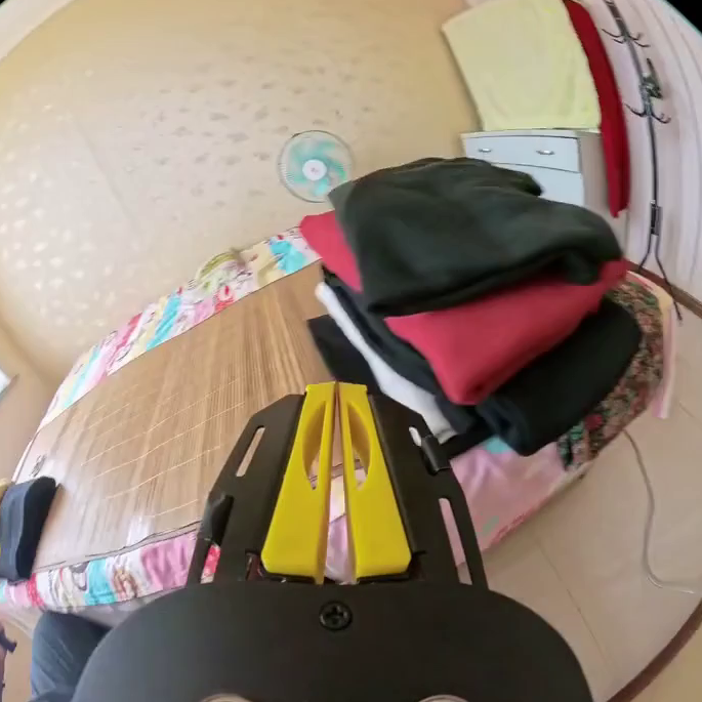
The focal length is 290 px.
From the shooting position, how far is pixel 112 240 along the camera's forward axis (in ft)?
4.31

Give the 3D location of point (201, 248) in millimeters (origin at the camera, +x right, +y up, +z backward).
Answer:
(-876, 636, -1542)

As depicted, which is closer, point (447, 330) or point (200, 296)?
point (447, 330)

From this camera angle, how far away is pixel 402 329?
28.4cm

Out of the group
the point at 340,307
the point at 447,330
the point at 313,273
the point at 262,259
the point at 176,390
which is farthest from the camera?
the point at 262,259

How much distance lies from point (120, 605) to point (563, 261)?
31.25 inches

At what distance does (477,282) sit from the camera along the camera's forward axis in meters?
0.22

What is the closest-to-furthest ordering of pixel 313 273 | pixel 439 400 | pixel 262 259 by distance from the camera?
1. pixel 439 400
2. pixel 313 273
3. pixel 262 259

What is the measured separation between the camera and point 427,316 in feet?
0.81

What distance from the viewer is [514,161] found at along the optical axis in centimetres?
131.2

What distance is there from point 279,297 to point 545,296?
796 millimetres

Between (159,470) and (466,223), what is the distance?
651mm

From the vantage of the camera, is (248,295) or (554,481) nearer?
(554,481)

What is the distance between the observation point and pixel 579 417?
0.720 feet

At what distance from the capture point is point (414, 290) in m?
0.22

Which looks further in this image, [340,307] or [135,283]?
[135,283]

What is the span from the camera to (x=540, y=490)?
1.206 ft

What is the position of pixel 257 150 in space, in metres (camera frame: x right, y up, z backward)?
(-0.500, 1.148, -1.382)

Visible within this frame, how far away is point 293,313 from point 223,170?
122.8 centimetres

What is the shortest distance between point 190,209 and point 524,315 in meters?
1.78

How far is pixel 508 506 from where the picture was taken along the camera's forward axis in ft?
1.16

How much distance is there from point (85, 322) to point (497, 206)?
2.27 m

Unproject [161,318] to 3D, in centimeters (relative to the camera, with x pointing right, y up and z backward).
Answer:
(-95.9, 19.7, -128.3)
